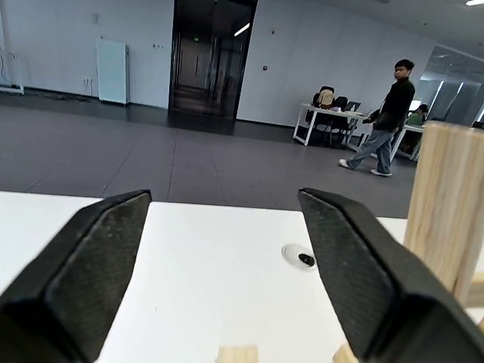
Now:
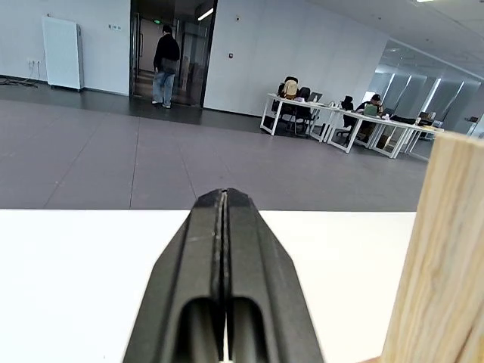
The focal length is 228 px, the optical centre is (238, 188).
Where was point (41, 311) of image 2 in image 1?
hidden
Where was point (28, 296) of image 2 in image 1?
hidden
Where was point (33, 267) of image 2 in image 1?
hidden
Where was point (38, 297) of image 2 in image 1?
hidden
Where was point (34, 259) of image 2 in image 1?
hidden
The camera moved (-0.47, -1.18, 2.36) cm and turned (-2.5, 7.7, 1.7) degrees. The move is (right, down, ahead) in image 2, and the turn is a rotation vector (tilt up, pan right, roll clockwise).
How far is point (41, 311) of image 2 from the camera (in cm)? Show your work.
Same point in image 1: hidden, so can't triangulate
Estimated depth ≈ 21.9 cm
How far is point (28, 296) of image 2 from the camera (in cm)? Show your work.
Same point in image 1: hidden, so can't triangulate
Estimated depth ≈ 22.8 cm
